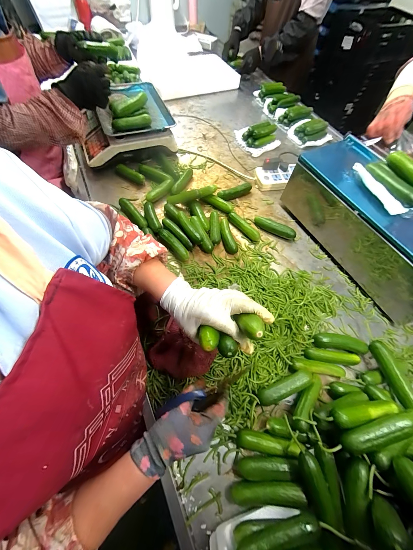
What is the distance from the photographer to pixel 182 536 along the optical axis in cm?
32.3

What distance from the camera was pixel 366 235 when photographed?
64.5 cm

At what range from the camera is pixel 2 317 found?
159 mm

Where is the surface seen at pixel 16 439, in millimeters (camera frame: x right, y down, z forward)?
(-150, 129, 160)

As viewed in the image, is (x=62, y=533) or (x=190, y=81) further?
(x=190, y=81)

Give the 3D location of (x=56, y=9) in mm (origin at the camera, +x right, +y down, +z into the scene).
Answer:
(-769, -1363, 1042)

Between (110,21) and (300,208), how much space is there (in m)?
1.46

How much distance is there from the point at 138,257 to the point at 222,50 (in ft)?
4.58

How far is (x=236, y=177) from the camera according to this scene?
745 mm

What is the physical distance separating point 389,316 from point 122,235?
2.185 feet

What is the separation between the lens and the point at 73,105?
53.5 cm

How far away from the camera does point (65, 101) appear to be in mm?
523

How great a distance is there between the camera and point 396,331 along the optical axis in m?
0.51

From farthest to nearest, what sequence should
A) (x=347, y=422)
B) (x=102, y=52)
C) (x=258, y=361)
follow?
(x=102, y=52) > (x=258, y=361) > (x=347, y=422)

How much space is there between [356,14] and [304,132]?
1568mm

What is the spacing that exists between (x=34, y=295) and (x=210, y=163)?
74.9 centimetres

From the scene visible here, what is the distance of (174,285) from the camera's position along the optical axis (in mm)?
339

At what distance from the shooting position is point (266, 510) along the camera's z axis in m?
0.33

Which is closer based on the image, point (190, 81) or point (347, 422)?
point (347, 422)

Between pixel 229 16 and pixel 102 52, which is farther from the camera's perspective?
pixel 229 16

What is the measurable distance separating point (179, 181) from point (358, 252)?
60.1cm

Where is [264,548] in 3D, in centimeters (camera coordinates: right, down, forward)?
(7.9, 37.2, 27.6)

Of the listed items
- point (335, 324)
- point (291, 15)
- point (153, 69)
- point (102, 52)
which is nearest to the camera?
point (335, 324)
